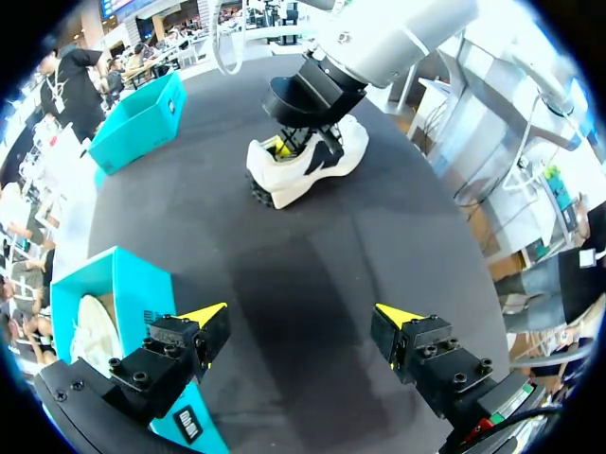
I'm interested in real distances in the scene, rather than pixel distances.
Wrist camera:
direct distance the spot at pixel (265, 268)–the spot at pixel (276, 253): 31 mm
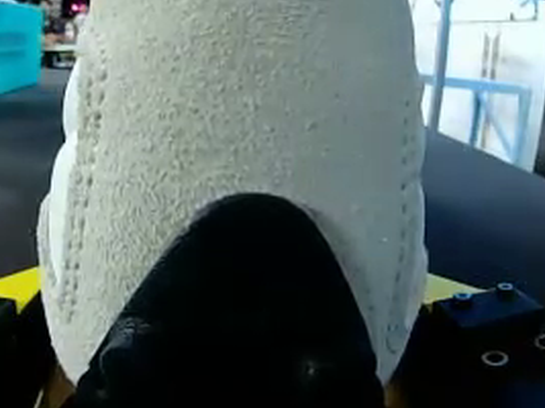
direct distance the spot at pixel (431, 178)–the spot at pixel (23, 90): 579 mm
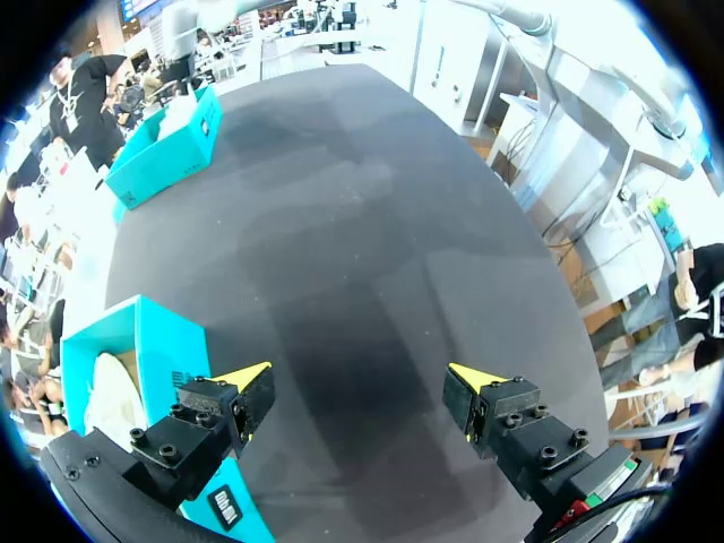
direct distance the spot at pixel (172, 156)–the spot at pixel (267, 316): 467 mm
